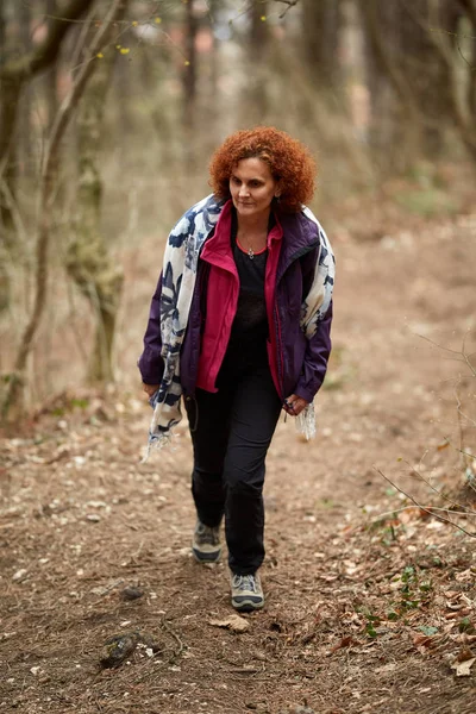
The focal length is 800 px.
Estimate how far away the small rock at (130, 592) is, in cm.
425.8
